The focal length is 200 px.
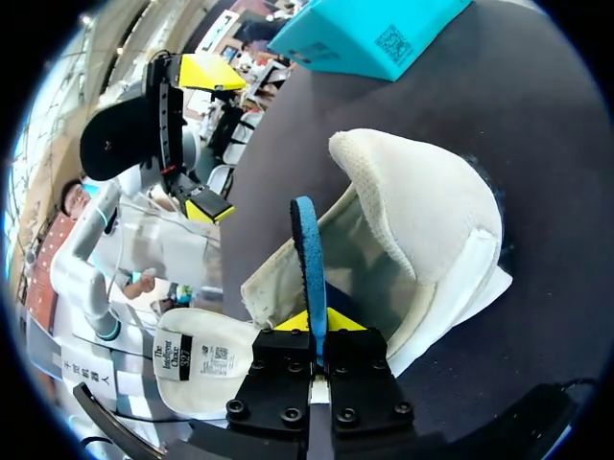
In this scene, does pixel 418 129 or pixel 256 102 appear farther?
pixel 256 102

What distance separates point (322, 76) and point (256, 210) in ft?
1.137

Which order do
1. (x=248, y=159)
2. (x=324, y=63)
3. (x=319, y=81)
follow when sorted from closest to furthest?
(x=324, y=63)
(x=319, y=81)
(x=248, y=159)

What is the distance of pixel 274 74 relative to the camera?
1.609 m

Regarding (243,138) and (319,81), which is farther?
(243,138)

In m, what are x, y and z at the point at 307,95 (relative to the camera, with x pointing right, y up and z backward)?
(-0.030, 0.321, -0.380)

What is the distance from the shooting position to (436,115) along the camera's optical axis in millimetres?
146

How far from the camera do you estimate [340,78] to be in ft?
0.955

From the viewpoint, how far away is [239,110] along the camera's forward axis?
3.425 ft

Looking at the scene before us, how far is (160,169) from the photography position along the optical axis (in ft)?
0.458

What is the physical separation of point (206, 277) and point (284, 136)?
2.877 feet

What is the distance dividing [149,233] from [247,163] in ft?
2.075

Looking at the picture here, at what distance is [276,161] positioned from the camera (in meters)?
0.411

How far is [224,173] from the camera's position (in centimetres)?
151.1

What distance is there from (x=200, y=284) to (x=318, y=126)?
1.004 meters

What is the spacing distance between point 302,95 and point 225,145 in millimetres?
945

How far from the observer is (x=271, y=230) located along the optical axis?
353mm

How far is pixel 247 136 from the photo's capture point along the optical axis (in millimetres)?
1124

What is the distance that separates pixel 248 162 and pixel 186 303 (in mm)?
1907

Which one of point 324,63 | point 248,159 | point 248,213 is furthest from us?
point 248,159

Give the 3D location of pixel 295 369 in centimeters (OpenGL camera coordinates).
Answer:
(-0.9, -5.0, -6.3)

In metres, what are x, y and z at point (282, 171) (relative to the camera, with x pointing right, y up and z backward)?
(-0.074, 0.126, -0.374)

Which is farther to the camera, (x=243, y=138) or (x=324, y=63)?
(x=243, y=138)
